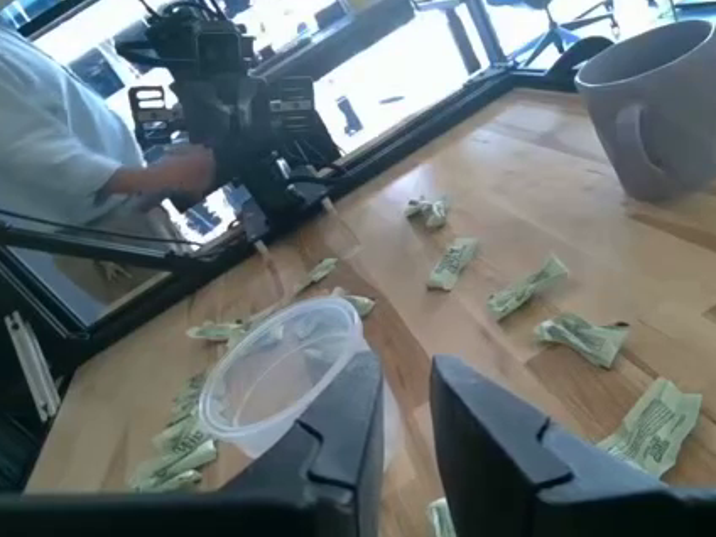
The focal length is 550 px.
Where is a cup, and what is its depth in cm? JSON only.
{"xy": [649, 83], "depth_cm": 33.7}
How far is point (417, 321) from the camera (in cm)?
42.6
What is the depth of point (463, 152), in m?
0.654
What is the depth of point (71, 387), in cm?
68.0
